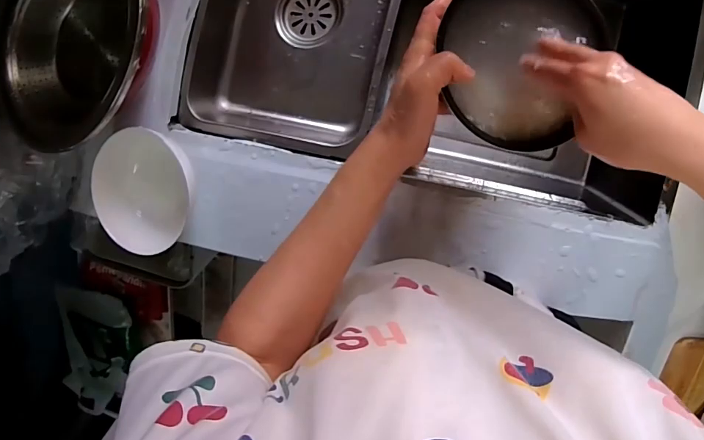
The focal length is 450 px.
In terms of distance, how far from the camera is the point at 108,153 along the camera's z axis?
48.4 centimetres

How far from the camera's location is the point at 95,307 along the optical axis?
2.803ft

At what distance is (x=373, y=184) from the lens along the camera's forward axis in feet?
1.17

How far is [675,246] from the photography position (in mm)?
492

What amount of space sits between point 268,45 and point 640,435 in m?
0.61

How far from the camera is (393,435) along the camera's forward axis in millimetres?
223

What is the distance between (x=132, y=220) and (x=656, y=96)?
0.53 m

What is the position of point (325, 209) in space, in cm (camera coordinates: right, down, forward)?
(-2.1, -0.8, 36.0)

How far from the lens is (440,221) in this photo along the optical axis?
518 millimetres

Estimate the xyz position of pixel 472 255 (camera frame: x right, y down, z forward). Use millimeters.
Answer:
(142, 43, 524)

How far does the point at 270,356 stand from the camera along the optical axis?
1.201 feet

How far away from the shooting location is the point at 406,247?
20.93 inches

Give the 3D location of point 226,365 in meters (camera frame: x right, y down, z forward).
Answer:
(-0.092, 0.100, 0.300)

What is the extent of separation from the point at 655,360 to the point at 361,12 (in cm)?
66.9

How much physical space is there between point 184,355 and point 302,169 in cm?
27.4

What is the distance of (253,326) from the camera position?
13.95 inches

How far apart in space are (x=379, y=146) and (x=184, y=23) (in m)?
0.33
